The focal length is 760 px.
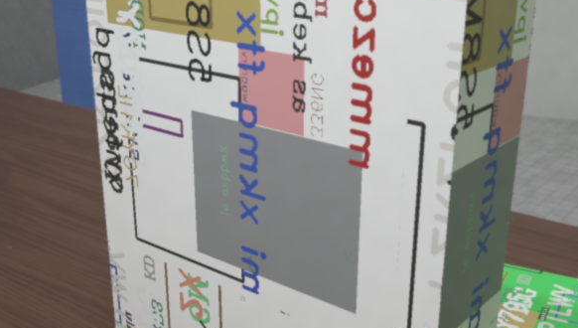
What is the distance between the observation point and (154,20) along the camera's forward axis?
315 millimetres

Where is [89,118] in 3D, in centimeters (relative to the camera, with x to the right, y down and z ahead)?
(-24.5, -5.5, 93.3)

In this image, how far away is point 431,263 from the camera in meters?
0.257

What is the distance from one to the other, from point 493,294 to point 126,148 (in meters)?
0.174

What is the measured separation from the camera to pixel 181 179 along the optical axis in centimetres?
33.0

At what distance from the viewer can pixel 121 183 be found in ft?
1.176

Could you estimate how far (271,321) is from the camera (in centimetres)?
31.6

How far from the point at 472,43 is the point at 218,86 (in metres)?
0.107

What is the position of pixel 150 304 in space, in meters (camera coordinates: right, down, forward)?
(-0.068, 0.069, 0.370)

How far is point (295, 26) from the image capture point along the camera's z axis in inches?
10.57

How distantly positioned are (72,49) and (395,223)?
159.8 centimetres

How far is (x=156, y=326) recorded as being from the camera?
0.371 m

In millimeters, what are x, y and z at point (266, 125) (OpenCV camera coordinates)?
(-9, -15, 290)

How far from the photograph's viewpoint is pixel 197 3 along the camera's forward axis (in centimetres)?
29.6

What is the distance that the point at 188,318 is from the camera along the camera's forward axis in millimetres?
353
